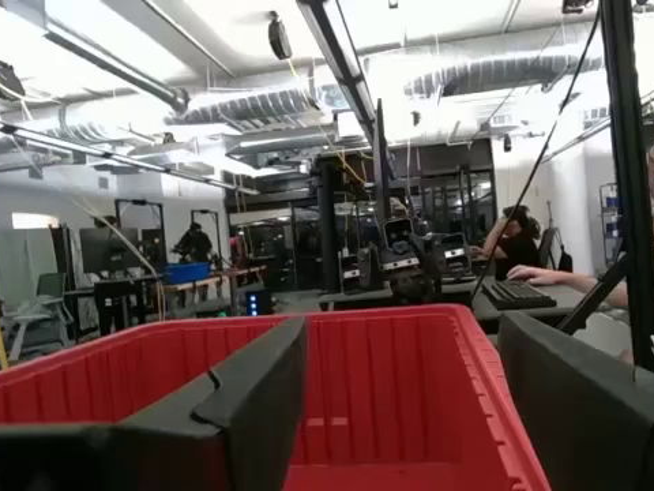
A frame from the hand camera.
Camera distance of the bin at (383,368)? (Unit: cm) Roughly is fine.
56 cm.
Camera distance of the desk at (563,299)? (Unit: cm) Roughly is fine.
120 cm.
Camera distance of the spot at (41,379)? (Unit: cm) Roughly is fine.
44 cm.
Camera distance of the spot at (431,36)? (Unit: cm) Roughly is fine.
429 cm.
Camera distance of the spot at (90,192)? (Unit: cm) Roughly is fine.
557 cm.
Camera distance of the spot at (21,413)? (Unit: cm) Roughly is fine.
41 cm.
